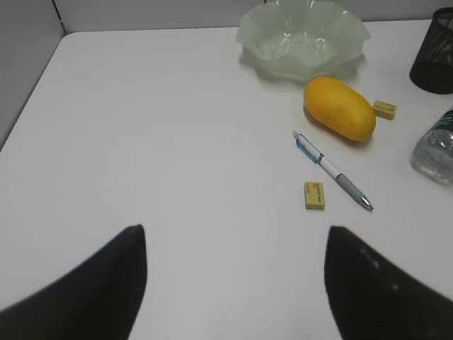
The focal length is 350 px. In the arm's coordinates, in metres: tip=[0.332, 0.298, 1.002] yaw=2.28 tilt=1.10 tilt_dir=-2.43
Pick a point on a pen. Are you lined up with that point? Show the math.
Pen: at (307, 148)
Where the gripper would land if lowered straight down: below the picture
Offset right in the picture ≈ 0.104 m
Offset up in the picture ≈ 0.264 m
Picture right, in the arm's axes = (cos(yaw), sin(yaw)) = (cos(2.28), sin(2.28)) = (-0.651, 0.759)
Picture up, in the arm's axes = (-sin(yaw), cos(yaw)) = (-0.759, -0.651)
Move = offset right × picture right + offset up × picture up = 0.104 × (-0.651, 0.759) + 0.264 × (-0.759, -0.651) = (-0.268, -0.093) m
New position = tip + move = (0.332, 0.298) + (-0.268, -0.093) = (0.064, 0.205) m
Length of the move = √((-0.268)² + (-0.093)²) = 0.284 m
Lined up (within 0.02 m)? 0.284 ≥ 0.02, so no
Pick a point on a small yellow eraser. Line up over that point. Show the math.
Small yellow eraser: at (313, 190)
Where the gripper would land if lowered straight down: below the picture
Offset right in the picture ≈ 0.101 m
Offset up in the picture ≈ 0.191 m
Picture right, in the arm's axes = (cos(yaw), sin(yaw)) = (cos(2.28), sin(2.28)) = (-0.651, 0.759)
Picture up, in the arm's axes = (-sin(yaw), cos(yaw)) = (-0.759, -0.651)
Move = offset right × picture right + offset up × picture up = 0.101 × (-0.651, 0.759) + 0.191 × (-0.759, -0.651) = (-0.211, -0.048) m
New position = tip + move = (0.332, 0.298) + (-0.211, -0.048) = (0.121, 0.250) m
Length of the move = √((-0.211)² + (-0.048)²) = 0.216 m
Lined up to begin with (within 0.02 m)? 0.216 ≥ 0.02, so no
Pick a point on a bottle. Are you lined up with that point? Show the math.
Bottle: at (432, 159)
Where the gripper would land if lowered straight down: below the picture
Offset right in the picture ≈ 0.244 m
Offset up in the picture ≈ 0.226 m
Picture right, in the arm's axes = (cos(yaw), sin(yaw)) = (cos(2.28), sin(2.28)) = (-0.651, 0.759)
Picture up, in the arm's axes = (-sin(yaw), cos(yaw)) = (-0.759, -0.651)
Move = offset right × picture right + offset up × picture up = 0.244 × (-0.651, 0.759) + 0.226 × (-0.759, -0.651) = (-0.330, 0.038) m
New position = tip + move = (0.332, 0.298) + (-0.330, 0.038) = (0.002, 0.336) m
Length of the move = √((-0.330)² + 0.038²) = 0.332 m
Lined up (within 0.02 m)? 0.332 ≥ 0.02, so no
